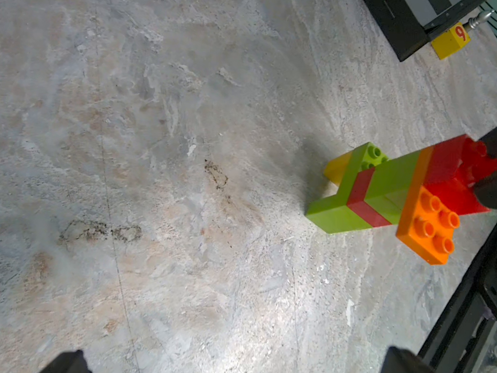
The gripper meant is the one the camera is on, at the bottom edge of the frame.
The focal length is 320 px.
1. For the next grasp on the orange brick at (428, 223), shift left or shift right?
Right.
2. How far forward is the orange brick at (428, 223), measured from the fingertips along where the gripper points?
10.6 cm.
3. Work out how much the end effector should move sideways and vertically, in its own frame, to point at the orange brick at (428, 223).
Right: 12.3 cm, then down: 2.3 cm.
